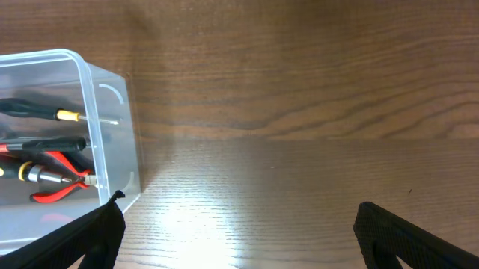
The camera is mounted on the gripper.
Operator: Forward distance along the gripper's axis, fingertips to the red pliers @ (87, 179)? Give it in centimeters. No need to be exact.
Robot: 19 centimeters
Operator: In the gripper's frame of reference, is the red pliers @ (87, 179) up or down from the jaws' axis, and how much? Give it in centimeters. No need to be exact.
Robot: 11 centimeters down
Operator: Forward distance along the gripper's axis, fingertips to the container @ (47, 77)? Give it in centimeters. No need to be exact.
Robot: 24 centimeters
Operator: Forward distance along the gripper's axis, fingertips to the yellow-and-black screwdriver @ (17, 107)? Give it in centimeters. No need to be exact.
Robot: 22 centimeters
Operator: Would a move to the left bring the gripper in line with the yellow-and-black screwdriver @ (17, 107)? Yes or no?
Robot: Yes
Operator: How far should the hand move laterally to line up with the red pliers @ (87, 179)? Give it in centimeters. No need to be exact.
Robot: 20 centimeters to the left
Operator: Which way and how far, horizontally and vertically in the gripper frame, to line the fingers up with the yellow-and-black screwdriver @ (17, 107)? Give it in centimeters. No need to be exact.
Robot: 28 centimeters to the left, 3 centimeters down
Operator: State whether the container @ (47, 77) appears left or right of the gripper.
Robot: Left
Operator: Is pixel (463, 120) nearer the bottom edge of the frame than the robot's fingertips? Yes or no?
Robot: No
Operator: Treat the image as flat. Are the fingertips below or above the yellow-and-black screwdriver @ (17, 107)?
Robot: Below
